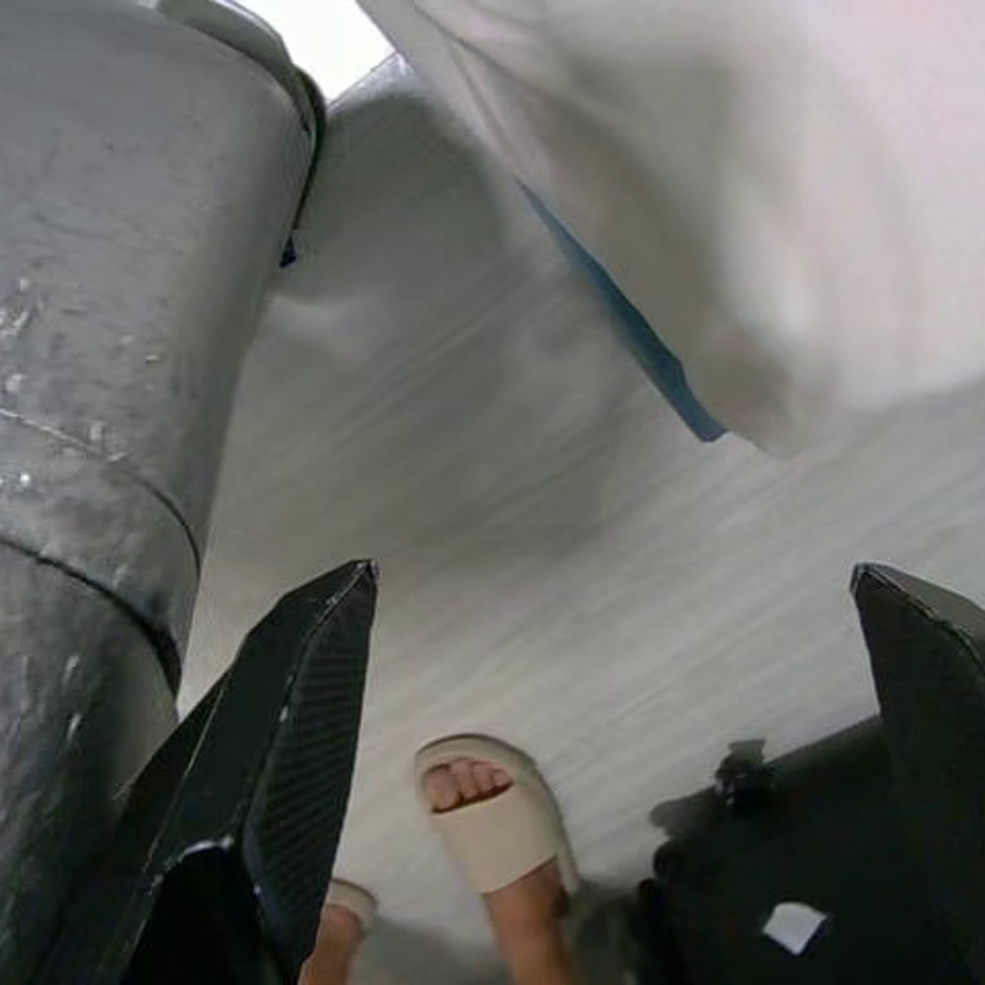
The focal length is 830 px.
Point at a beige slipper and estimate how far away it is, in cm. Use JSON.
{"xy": [501, 836], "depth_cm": 69.0}
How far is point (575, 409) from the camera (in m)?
0.583
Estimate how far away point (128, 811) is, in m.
0.068
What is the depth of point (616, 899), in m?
0.788
